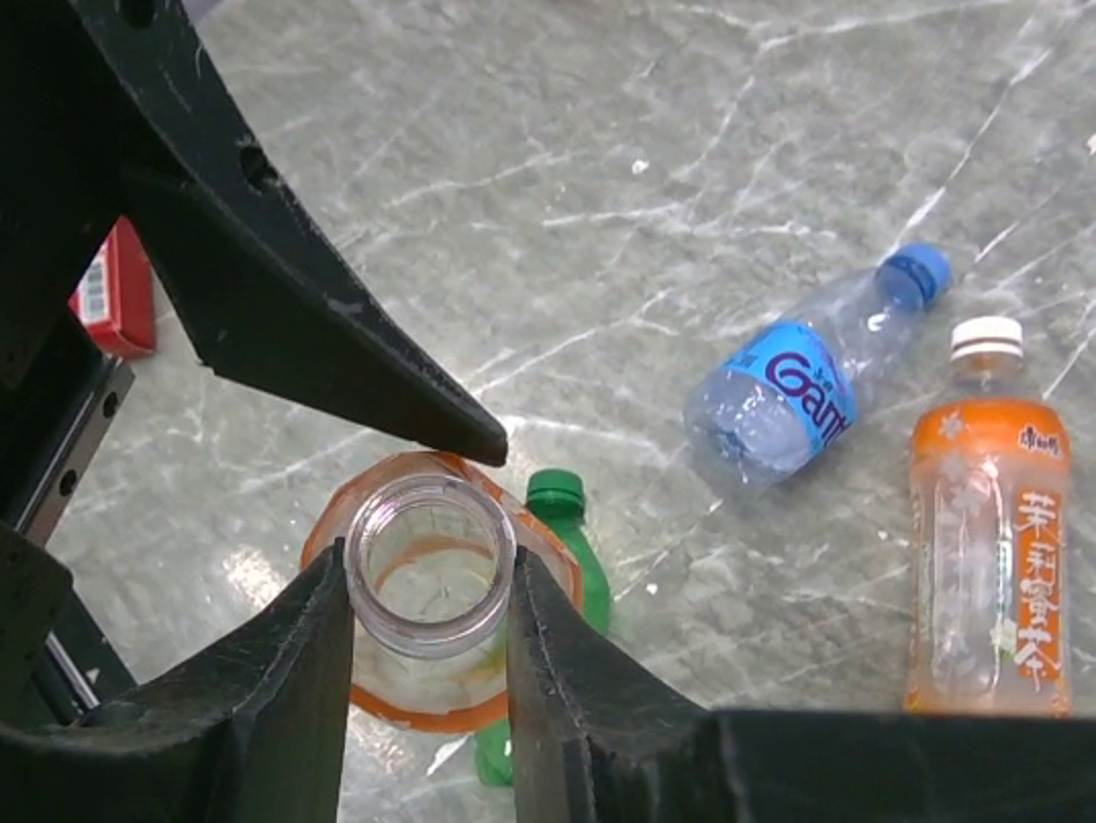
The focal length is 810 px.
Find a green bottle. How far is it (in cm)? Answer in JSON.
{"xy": [554, 495], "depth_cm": 41.9}
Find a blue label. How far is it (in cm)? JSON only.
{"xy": [790, 360], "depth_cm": 37.5}
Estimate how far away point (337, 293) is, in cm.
15.4
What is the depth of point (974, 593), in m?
0.348
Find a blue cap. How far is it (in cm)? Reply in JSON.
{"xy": [921, 260], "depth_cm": 41.3}
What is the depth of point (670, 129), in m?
0.495
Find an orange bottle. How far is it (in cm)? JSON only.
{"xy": [988, 468], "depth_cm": 35.7}
